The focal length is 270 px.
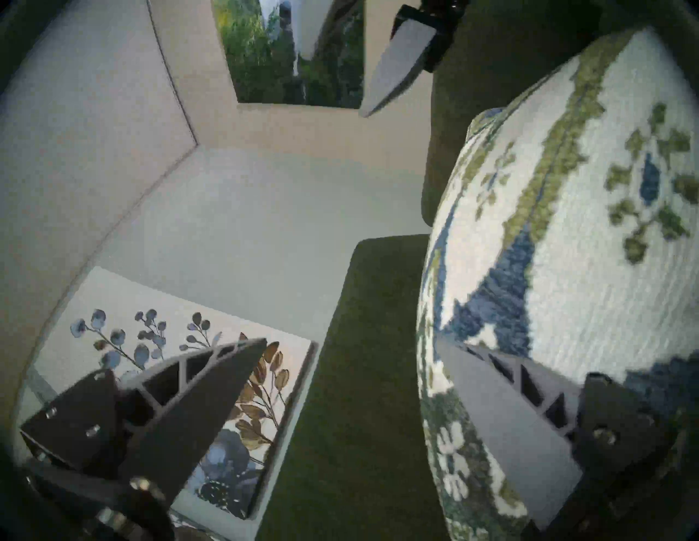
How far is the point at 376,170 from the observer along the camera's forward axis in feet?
5.386

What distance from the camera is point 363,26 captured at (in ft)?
3.477

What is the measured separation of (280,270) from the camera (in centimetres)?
119.3

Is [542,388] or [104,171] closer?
[542,388]

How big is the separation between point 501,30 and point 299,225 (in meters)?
1.167

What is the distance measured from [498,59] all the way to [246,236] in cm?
124.6

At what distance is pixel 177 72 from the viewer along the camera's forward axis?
142.5cm

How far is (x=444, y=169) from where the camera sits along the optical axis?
1.688ft

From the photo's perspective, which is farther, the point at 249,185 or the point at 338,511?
the point at 249,185

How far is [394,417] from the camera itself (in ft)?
1.536

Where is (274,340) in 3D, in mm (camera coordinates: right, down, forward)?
(-279, 257, 979)

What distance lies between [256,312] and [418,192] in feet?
3.591

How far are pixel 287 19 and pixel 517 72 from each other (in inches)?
52.49

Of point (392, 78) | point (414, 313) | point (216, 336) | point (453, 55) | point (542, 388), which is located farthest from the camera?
point (216, 336)

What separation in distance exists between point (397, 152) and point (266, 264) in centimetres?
102.0

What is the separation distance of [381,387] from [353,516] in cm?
23.2

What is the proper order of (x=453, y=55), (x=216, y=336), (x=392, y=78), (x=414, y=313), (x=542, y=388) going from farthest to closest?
(x=216, y=336)
(x=414, y=313)
(x=453, y=55)
(x=392, y=78)
(x=542, y=388)

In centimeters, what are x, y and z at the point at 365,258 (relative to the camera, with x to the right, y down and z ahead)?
(5.2, -4.0, 79.5)

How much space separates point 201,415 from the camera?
0.071 metres

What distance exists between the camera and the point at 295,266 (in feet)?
3.962

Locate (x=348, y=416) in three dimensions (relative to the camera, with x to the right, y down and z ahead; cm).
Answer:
(0.0, 28.6, 50.5)

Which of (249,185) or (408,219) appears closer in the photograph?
(408,219)

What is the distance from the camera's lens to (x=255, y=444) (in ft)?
2.536
